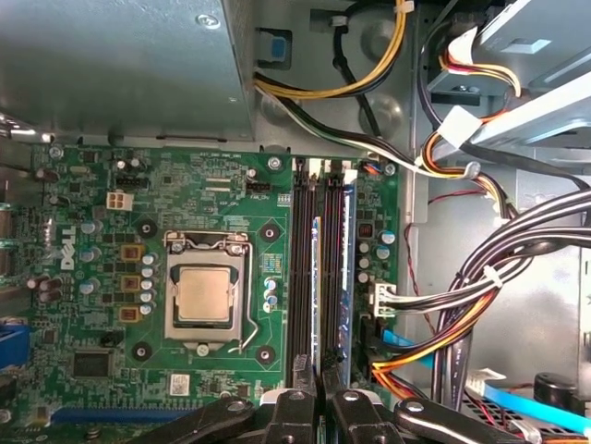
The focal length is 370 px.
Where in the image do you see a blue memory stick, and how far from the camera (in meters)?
(348, 268), 0.205 meters

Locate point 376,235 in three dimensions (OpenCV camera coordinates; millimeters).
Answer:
(51, 5, 230)

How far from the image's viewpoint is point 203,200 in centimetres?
22.6

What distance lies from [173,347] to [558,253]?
0.889 ft

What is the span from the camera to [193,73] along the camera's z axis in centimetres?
13.5

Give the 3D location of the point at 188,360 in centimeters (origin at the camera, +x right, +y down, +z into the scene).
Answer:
(-6.5, 8.2, 22.4)

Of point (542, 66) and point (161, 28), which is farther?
point (542, 66)

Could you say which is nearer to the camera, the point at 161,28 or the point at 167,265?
the point at 161,28

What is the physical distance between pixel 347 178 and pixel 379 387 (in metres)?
0.131

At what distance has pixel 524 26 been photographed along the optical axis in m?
0.162

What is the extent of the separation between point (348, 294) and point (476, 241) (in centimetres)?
11.1

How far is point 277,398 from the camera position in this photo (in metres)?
0.103

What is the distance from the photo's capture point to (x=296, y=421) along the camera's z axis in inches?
3.48

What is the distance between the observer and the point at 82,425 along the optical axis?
0.204m

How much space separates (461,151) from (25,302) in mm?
257

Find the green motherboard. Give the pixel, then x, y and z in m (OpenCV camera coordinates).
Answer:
(93,371), at (-0.121, 0.087, 0.219)

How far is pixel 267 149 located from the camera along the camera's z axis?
23.8 centimetres

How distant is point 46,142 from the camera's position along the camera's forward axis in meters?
0.222

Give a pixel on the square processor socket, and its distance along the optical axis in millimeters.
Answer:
(204, 296), 219 millimeters

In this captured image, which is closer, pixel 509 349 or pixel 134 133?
pixel 134 133
